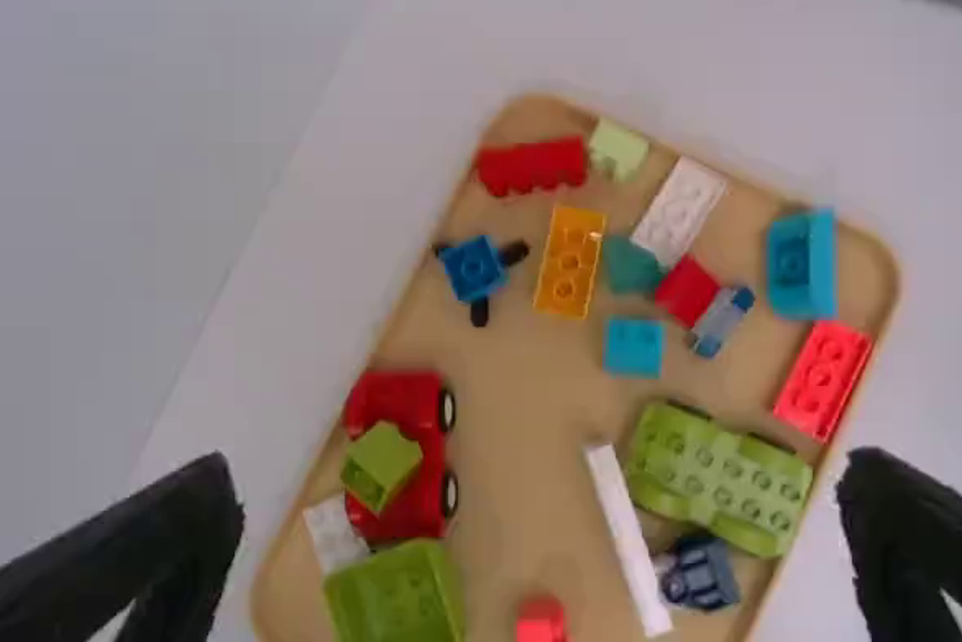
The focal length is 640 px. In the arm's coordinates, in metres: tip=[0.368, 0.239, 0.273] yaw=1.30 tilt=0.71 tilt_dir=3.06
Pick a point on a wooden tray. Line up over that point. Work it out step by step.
Wooden tray: at (524, 431)
Where the gripper would land: (619, 428)
Gap right in the picture ~ -0.058 m
Gap up in the picture ~ -0.001 m
Picture right, in the arm's axes = (cos(yaw), sin(yaw)) = (cos(1.30), sin(1.30)) = (0.267, 0.964)
Picture up, in the arm's axes = (-sin(yaw), cos(yaw)) = (-0.964, 0.267)
Move = gap right * picture right + gap up * picture up = -0.058 * (0.267, 0.964) + (-0.001) * (-0.964, 0.267) = (-0.015, -0.056) m
Target = tip + move = (0.368, 0.239) + (-0.015, -0.056) = (0.353, 0.183) m
Length of the move = sqrt((-0.015)**2 + (-0.056)**2) = 0.058 m
Lined up before the move (within 0.02 m)? 0.058 >= 0.02, so no
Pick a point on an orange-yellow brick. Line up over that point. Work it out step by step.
Orange-yellow brick: at (570, 261)
Where the gripper would land: (619, 428)
Gap right in the picture ~ -0.026 m
Gap up in the picture ~ 0.097 m
Picture right, in the arm's axes = (cos(yaw), sin(yaw)) = (cos(1.30), sin(1.30)) = (0.267, 0.964)
Picture up, in the arm's axes = (-sin(yaw), cos(yaw)) = (-0.964, 0.267)
Move = gap right * picture right + gap up * picture up = -0.026 * (0.267, 0.964) + 0.097 * (-0.964, 0.267) = (-0.100, 0.001) m
Target = tip + move = (0.368, 0.239) + (-0.100, 0.001) = (0.268, 0.240) m
Length of the move = sqrt((-0.100)**2 + 0.001**2) = 0.100 m
Lined up before the move (within 0.02 m)? 0.100 >= 0.02, so no
